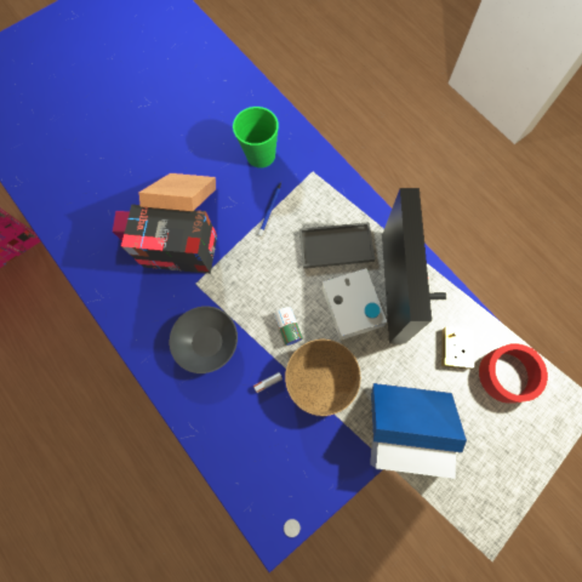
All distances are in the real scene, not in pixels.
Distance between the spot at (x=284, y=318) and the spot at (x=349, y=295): 12.3 cm
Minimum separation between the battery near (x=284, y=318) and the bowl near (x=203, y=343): 7.1 cm
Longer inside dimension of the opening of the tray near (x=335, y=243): 12.8 cm
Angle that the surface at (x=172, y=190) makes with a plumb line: 46°
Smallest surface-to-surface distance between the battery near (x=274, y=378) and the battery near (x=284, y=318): 4.8 cm
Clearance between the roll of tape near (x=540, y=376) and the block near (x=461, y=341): 1.8 cm
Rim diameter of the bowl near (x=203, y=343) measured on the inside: 11.4 cm
